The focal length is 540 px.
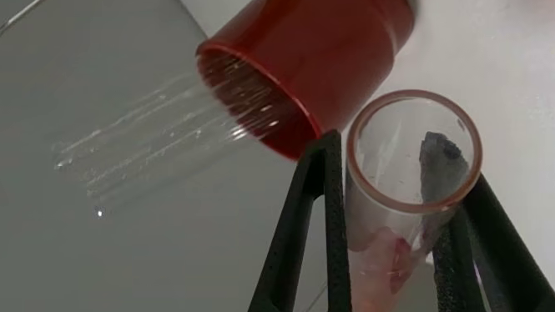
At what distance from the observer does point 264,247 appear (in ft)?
1.895

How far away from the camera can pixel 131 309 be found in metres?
0.496

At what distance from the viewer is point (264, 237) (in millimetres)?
574

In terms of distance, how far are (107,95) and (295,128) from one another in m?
0.209

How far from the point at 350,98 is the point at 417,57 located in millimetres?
81

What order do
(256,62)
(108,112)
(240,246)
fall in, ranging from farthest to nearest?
(240,246) > (108,112) > (256,62)

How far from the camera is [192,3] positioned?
458mm

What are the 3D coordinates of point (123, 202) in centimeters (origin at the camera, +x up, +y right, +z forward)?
(-4.0, -12.9, 47.4)

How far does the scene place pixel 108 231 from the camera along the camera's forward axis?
0.472 m

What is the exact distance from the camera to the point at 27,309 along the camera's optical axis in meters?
0.442

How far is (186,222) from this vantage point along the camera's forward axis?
20.27 inches

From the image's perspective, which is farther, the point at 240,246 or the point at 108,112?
the point at 240,246

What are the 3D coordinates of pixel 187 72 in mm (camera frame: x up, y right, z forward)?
(74, -77, 489)

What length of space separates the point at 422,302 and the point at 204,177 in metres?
0.415

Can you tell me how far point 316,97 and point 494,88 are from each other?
4.43 inches

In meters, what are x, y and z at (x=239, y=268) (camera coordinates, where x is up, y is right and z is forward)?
(-0.116, -0.038, 0.561)

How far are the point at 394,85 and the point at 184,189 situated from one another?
0.235 meters

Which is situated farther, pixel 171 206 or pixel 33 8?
pixel 171 206

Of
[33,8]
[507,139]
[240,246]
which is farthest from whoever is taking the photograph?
[240,246]

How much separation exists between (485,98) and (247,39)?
145 mm

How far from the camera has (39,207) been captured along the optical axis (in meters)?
0.436

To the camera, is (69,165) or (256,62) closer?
(256,62)

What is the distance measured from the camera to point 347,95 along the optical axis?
0.843 feet
